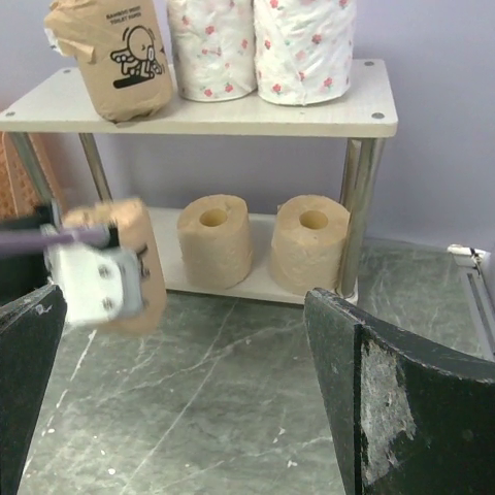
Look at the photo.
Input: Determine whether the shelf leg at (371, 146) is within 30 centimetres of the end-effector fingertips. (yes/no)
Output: no
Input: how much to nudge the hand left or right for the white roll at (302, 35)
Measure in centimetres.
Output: 10.7 centimetres to the right
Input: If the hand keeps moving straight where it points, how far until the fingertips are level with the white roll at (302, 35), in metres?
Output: 0.342 metres
